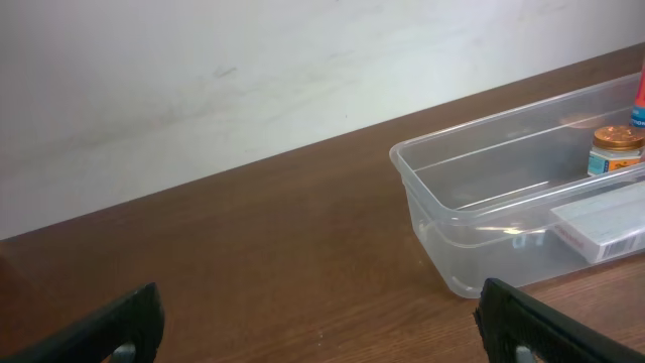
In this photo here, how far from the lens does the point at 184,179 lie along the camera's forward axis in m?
0.627

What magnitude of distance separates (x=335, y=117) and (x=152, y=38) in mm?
329

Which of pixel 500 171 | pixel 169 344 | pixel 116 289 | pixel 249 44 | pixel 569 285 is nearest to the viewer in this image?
pixel 569 285

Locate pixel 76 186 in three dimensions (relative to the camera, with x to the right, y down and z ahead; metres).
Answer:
(-0.455, 0.006, 0.596)

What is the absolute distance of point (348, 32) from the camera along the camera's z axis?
559mm

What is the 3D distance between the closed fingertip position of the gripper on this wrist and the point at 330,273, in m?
0.248

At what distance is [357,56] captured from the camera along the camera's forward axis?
1.902 feet

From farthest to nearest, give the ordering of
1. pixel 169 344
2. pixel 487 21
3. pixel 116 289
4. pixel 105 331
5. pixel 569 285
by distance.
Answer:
1. pixel 487 21
2. pixel 116 289
3. pixel 169 344
4. pixel 569 285
5. pixel 105 331

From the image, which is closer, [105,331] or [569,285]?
[105,331]

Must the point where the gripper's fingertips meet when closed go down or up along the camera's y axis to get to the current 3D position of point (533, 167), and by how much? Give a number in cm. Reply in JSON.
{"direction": "up", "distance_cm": 5.0}

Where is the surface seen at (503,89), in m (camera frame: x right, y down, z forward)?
(0.350, -0.181, 0.632)

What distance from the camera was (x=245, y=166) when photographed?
0.623m

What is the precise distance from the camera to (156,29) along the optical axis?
0.509m

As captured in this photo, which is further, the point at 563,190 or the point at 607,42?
the point at 607,42

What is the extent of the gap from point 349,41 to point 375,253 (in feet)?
1.274

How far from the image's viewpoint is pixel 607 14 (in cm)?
62.1

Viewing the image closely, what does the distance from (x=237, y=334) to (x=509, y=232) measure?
24.5 centimetres

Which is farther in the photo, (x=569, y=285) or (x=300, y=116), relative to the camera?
(x=300, y=116)

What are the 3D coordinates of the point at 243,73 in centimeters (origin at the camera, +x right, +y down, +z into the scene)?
(-13.7, -18.8, 56.0)

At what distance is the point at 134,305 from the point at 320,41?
551 mm

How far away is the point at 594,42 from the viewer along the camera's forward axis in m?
0.643

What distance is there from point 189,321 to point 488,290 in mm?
319

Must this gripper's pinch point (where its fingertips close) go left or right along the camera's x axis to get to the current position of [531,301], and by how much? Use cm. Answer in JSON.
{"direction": "right", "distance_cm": 5.0}

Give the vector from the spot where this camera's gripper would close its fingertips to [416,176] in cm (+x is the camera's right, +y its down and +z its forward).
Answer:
(7.8, -3.8, 17.5)

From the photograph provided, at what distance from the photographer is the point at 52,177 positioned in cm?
58.3

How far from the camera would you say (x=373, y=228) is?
379mm

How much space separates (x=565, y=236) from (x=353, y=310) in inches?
6.93
